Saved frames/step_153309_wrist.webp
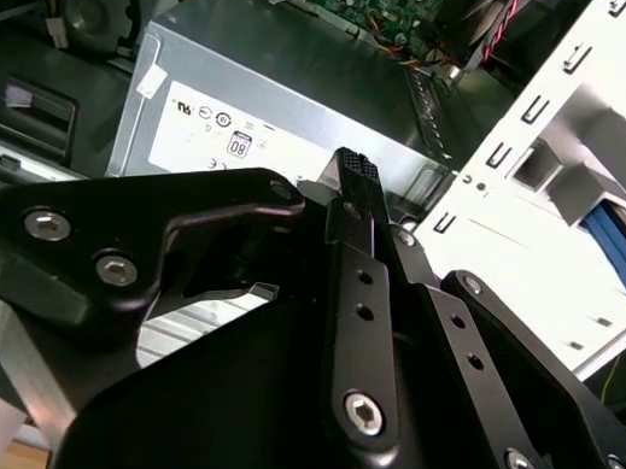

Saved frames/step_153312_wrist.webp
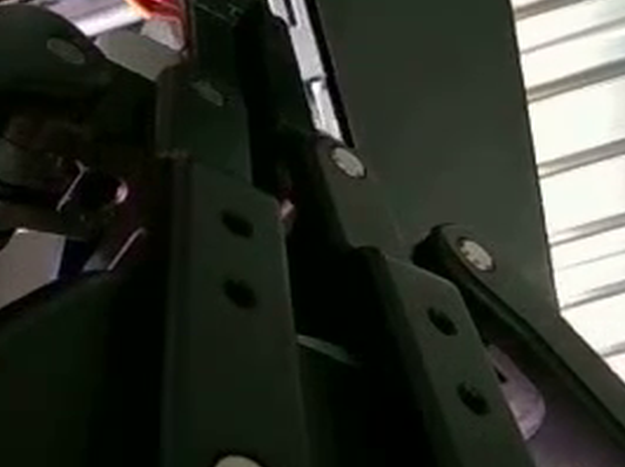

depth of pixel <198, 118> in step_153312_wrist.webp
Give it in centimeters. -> Estimated at 11.6 cm.
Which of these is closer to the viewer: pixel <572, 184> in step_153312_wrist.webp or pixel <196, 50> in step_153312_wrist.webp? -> The nearer one is pixel <196, 50> in step_153312_wrist.webp.
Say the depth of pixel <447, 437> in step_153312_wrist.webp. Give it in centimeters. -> 8.4 cm from the camera.
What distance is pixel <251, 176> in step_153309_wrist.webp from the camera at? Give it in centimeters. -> It's roughly 11.3 cm from the lens.
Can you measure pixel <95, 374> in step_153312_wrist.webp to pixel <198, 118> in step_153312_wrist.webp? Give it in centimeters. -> 4.5 cm or so.
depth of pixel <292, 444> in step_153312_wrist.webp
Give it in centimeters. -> The camera is 7.5 cm from pixel <292, 444> in step_153312_wrist.webp.
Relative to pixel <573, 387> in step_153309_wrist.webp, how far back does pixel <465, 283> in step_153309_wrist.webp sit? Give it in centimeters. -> 2.4 cm farther.
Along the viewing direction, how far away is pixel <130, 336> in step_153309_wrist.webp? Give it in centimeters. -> 7.4 cm.
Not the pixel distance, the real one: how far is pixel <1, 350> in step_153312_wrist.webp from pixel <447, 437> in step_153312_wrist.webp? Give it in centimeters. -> ~3.8 cm
